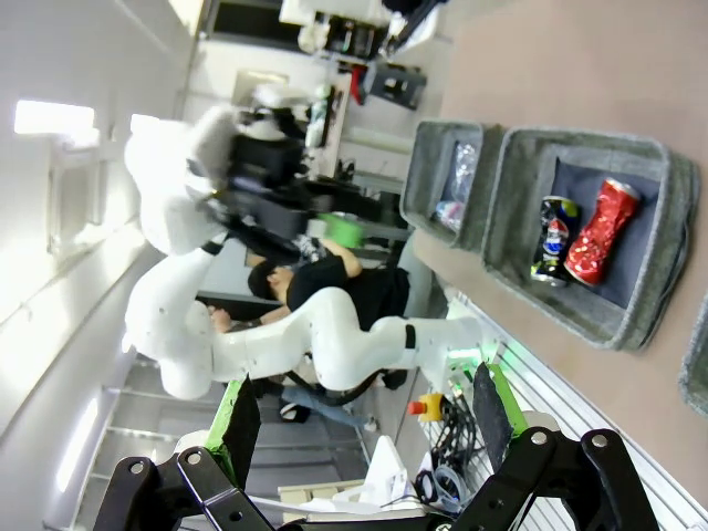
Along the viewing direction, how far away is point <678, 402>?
Somewhere near 0.306 metres.
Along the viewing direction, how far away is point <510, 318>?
Somewhere near 0.619 metres.
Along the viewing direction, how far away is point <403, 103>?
Somewhere near 3.142 metres.
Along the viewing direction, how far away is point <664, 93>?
Somewhere near 0.338 metres.
